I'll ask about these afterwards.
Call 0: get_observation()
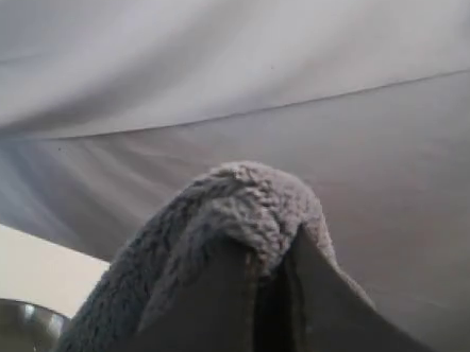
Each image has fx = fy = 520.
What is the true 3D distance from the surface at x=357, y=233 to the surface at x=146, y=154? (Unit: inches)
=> I'd say 18.1 inches.
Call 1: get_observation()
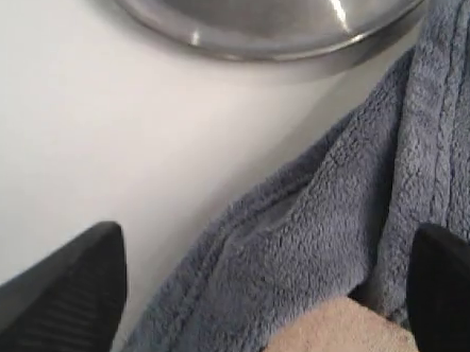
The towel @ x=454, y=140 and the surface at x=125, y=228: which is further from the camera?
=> The surface at x=125, y=228 lies farther out.
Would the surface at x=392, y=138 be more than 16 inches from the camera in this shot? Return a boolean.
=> False
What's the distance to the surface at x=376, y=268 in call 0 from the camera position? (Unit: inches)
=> Estimated at 41.6 inches.
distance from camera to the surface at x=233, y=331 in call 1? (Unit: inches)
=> Estimated at 7.7 inches.
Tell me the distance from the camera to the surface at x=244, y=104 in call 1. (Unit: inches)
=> Close to 12.1 inches.
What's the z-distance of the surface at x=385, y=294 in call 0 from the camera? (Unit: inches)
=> Roughly 42.4 inches.
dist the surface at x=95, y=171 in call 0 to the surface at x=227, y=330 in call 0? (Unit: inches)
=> About 44.4 inches, straight-line.
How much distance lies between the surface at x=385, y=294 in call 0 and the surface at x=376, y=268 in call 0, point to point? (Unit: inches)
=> Somewhere around 2.5 inches.
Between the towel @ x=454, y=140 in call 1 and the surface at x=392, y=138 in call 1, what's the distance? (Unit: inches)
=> About 1.0 inches, straight-line.
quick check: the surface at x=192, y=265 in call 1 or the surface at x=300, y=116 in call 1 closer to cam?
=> The surface at x=192, y=265 in call 1 is nearer.
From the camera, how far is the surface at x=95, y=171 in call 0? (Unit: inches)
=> The camera is 45.7 inches from the surface at x=95, y=171 in call 0.
